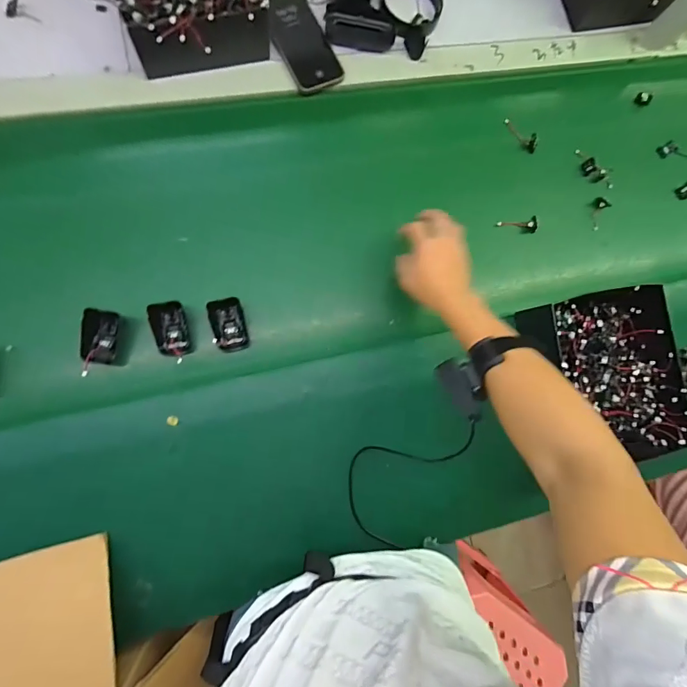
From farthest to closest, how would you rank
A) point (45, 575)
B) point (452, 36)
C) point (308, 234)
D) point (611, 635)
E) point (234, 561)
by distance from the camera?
point (308, 234)
point (234, 561)
point (452, 36)
point (45, 575)
point (611, 635)

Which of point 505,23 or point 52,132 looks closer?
point 52,132

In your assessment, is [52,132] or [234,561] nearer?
[52,132]

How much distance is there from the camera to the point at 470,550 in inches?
47.56

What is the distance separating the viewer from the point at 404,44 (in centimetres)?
65.7

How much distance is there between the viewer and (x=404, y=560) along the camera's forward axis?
1.610 feet

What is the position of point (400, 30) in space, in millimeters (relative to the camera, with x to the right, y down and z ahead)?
(92, -503, 656)

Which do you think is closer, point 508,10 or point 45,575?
point 45,575

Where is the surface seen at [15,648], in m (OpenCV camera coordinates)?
(-0.419, 0.389, 0.521)

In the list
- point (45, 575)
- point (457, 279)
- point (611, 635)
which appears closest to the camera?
point (611, 635)

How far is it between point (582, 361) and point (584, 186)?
1.106 ft

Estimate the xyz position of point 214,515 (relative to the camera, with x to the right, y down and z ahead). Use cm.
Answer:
(-23.9, 31.9, 75.4)

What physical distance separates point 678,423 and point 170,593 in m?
0.84

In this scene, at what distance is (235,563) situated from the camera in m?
0.75

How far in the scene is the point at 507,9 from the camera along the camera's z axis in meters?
0.70

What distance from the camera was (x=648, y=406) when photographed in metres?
0.58

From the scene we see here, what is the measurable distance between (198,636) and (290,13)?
0.90 meters

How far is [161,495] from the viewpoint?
71.6 centimetres

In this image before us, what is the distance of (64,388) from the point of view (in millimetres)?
595

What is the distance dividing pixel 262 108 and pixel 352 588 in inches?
30.33

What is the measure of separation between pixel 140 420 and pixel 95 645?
12.60 inches

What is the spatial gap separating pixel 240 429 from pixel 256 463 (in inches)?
2.96

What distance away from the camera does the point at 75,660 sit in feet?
1.85
